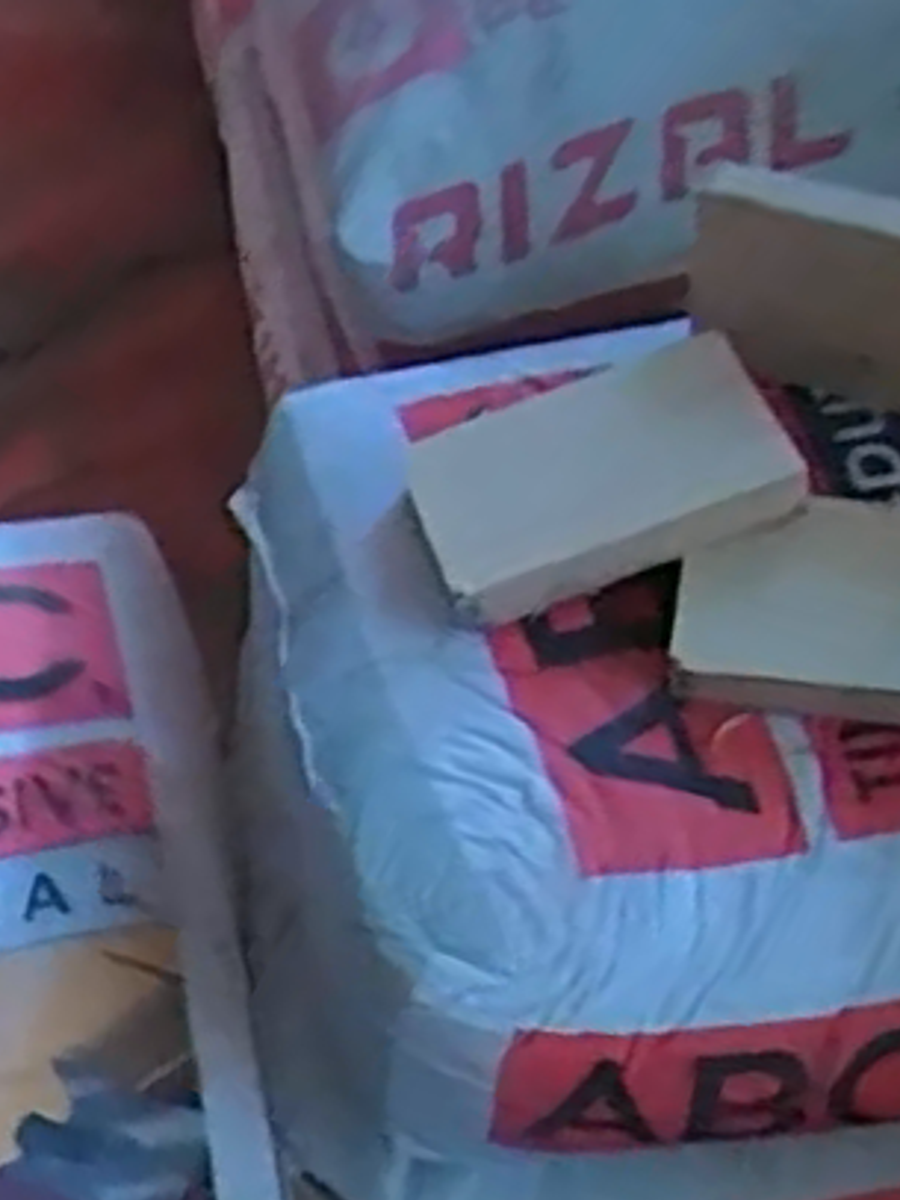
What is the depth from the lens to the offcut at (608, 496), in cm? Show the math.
Opposite edges: (426, 543), (772, 409)
Physical size across the line of sight ≈ 12.1 cm
Size in pixels = √((772 - 426)² + (543 - 409)²) = 371 px
Focal length ≈ 1810 px
Distance from the camera = focal length × physical size / size in pixels = 1810 × 12.1 / 371 = 59.0 cm
